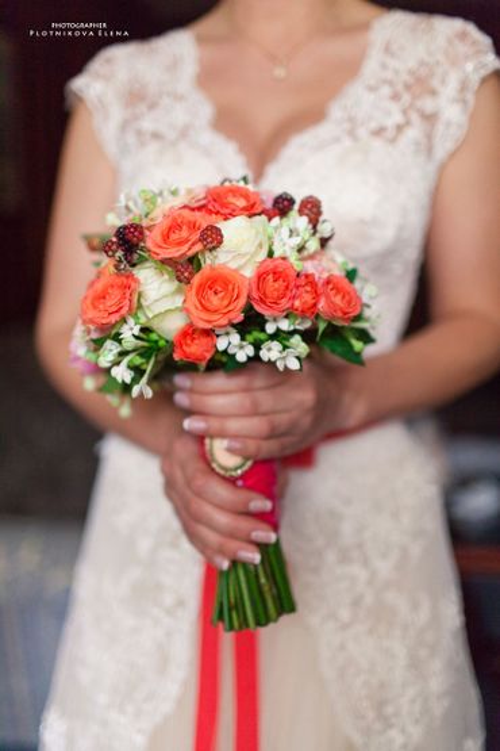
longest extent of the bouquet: 32.9 cm
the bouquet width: 22.2 cm
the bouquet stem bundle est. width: 5.7 cm
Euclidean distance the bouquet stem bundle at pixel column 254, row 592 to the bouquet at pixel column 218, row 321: 25.0 cm
